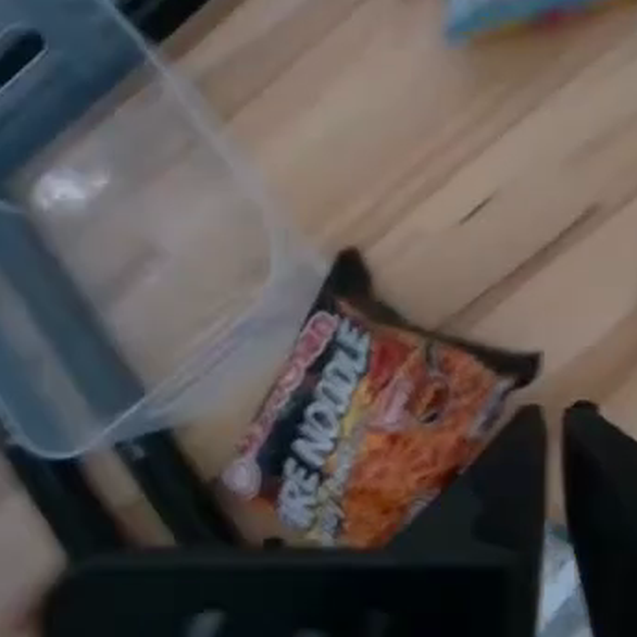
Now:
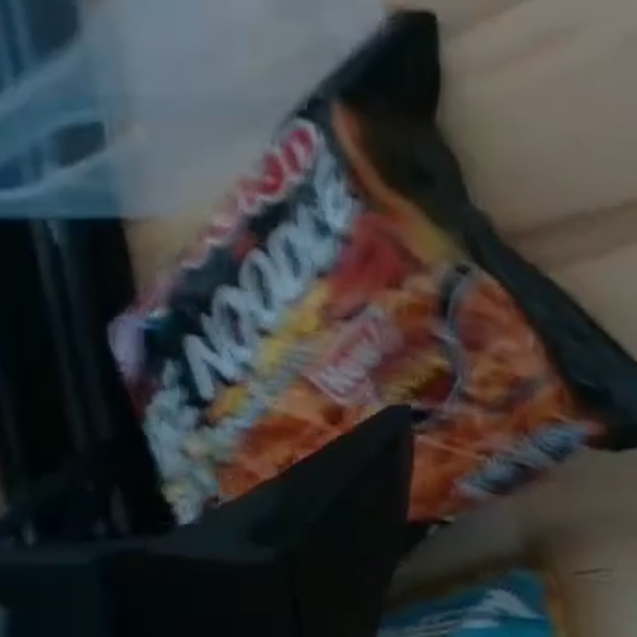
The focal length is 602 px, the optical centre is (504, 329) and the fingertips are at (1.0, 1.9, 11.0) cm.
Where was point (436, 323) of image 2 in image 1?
[428, 369]
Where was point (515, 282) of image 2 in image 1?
[455, 340]
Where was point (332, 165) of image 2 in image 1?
[348, 324]
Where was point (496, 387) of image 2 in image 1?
[466, 383]
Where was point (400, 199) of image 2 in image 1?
[388, 326]
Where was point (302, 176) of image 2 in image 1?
[330, 337]
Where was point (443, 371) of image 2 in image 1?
[438, 389]
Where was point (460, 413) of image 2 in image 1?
[456, 403]
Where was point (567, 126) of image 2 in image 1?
[439, 272]
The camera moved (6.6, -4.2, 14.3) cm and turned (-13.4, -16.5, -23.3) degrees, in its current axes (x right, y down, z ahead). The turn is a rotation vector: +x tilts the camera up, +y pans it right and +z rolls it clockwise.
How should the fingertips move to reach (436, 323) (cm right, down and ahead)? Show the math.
In image 1: (428, 369)
Lens distortion: small
Without the rotation = (428, 369) rotated by (13.4, 16.5, 23.3) degrees = (618, 231)
Parallax in x = 618 − 436 = 182 px
Pixels from centre = 618 − 504 = 114 px
Depth = (focal length × move right − pixels from centre × move ahead) / parallax = (602 × 6.6 − 114 × 14.3) / 182 = (3973.2 − 1630.2) / 182 = 2343 / 182 = 12.9 cm
Right of the camera = (x − centre x) × depth / focal length = (436 − 504) × 12.9 / 602 = -1.5 cm
Down from the camera = (y − centre y) × depth / focal length = (323 − 329) × 12.9 / 602 = -0.1 cm
From the fingertips = (right, down, depth) − fingertips = (-1.5, -0.1, 12.9) − (1.0, 1.9, 11.0) = (-2.5, -2.0, 1.9) cm
Between the fingers? no
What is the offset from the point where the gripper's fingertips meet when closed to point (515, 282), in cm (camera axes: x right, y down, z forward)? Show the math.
In image 1: (455, 340)
Lens distortion: small
Without the rotation = (455, 340) rotated by (13.4, 16.5, 23.3) degrees = (656, 214)
Parallax in x = 656 − 515 = 141 px
Pixels from centre = 656 − 504 = 152 px
Depth = (focal length × move right − pixels from centre × move ahead) / parallax = (602 × 6.6 − 152 × 14.3) / 141 = (3973.2 − 2173.6) / 141 = 1799.6 / 141 = 12.8 cm
Right of the camera = (x − centre x) × depth / focal length = (515 − 504) × 12.8 / 602 = 0.2 cm
Down from the camera = (y − centre y) × depth / focal length = (282 − 329) × 12.8 / 602 = -1.0 cm
From the fingertips = (right, down, depth) − fingertips = (0.2, -1.0, 12.8) − (1.0, 1.9, 11.0) = (-0.8, -2.9, 1.8) cm
Between the fingers? no
